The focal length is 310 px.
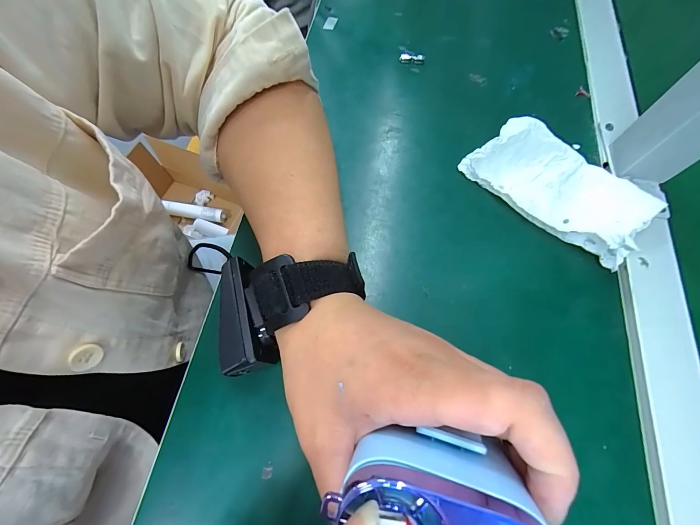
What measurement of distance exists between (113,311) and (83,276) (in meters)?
0.026

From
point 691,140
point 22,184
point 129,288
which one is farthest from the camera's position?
point 691,140

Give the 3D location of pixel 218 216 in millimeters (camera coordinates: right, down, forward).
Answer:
(-447, -155, 1068)

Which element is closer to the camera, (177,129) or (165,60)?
(165,60)

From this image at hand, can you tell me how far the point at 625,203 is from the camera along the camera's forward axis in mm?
246

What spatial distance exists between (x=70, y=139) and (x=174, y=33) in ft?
0.287

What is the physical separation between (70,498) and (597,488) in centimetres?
29.8

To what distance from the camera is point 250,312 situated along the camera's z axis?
0.186 metres

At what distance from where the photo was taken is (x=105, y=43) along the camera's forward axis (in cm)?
16.6

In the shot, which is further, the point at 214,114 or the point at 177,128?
the point at 177,128

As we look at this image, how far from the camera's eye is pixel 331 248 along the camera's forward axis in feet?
0.585

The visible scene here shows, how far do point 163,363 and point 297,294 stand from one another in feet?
0.476

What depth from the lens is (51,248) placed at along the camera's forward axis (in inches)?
5.86

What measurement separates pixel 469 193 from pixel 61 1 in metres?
0.274

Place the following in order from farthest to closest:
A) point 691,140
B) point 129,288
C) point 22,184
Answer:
point 691,140 → point 129,288 → point 22,184

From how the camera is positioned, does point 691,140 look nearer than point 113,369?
No

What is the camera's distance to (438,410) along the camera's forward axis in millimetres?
110

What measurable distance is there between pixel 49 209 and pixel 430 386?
187mm

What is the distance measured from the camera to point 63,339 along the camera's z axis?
0.161 m

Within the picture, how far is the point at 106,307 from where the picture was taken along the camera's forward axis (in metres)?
0.172

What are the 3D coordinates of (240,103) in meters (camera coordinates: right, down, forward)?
(-0.069, -0.100, 0.197)

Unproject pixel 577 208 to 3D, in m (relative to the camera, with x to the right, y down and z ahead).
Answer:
(0.185, -0.044, 0.254)

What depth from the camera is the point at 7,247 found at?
13.6 cm
